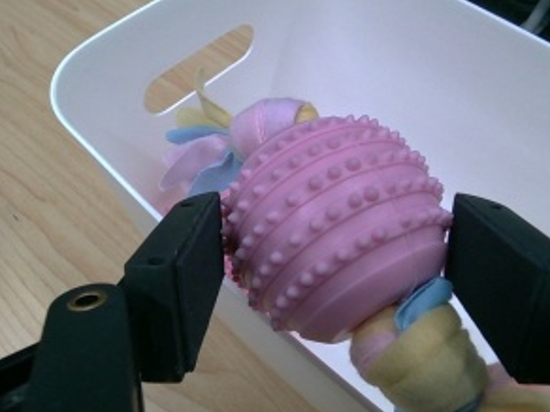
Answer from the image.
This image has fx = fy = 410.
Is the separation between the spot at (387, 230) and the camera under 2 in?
no

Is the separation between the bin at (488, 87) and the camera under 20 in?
yes

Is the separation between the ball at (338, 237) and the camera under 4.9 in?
yes

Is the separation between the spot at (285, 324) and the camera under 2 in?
no

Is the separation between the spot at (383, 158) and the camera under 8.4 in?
yes

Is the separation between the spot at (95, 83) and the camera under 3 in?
no

